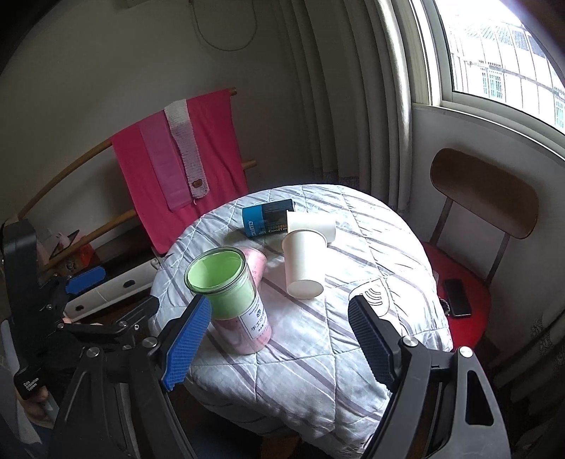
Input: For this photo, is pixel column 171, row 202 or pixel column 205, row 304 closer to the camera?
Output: Pixel column 205, row 304.
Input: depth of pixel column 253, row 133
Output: 53.2 inches.
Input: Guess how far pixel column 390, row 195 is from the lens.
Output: 34.5 inches.
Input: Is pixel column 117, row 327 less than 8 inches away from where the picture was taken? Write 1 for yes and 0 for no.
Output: 1
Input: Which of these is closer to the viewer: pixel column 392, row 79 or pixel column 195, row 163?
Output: Pixel column 392, row 79.
